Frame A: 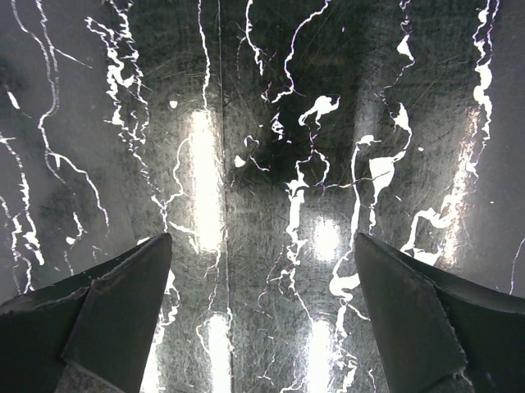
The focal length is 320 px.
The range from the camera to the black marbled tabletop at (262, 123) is 18 centimetres.
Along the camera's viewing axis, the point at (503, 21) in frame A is 15 centimetres out.
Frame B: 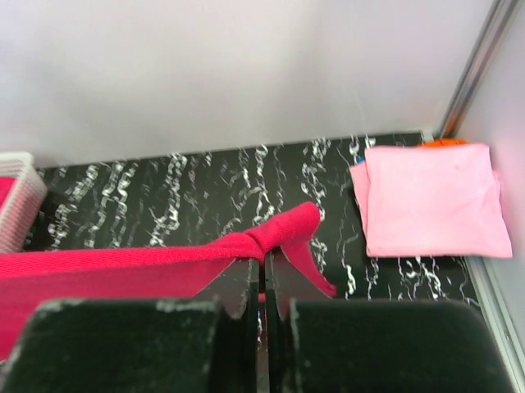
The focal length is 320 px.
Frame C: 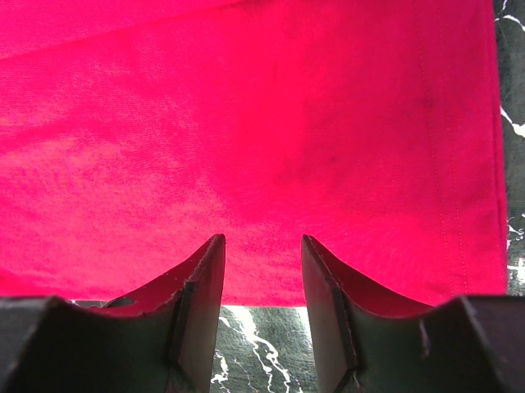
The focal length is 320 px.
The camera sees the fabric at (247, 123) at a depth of 15 centimetres.
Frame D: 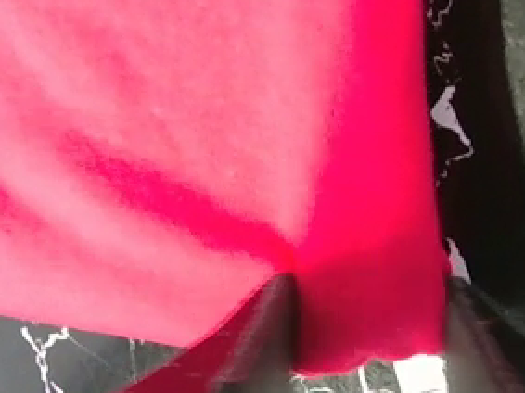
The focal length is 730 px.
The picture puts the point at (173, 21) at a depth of 15 centimetres.
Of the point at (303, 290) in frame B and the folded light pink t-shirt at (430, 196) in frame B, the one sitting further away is the folded light pink t-shirt at (430, 196) in frame B.
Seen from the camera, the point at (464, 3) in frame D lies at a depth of 13 centimetres.
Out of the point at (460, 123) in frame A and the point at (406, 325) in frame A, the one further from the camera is the point at (460, 123) in frame A.
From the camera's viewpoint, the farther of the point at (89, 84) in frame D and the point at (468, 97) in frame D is the point at (89, 84) in frame D.
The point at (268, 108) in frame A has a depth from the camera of 17 centimetres.
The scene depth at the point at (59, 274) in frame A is 23 centimetres.
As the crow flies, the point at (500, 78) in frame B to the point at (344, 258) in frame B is 41 centimetres.
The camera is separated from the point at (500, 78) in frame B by 53 centimetres.
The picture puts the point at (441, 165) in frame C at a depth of 13 centimetres.
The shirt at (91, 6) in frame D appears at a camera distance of 17 centimetres.
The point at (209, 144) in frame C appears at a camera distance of 16 centimetres.
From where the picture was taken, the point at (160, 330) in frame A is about 24 centimetres away.
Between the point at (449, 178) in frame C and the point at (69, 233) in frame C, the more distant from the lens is the point at (69, 233) in frame C.
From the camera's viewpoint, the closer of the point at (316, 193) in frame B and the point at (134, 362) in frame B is the point at (134, 362) in frame B.
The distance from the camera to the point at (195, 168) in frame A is 19 centimetres.
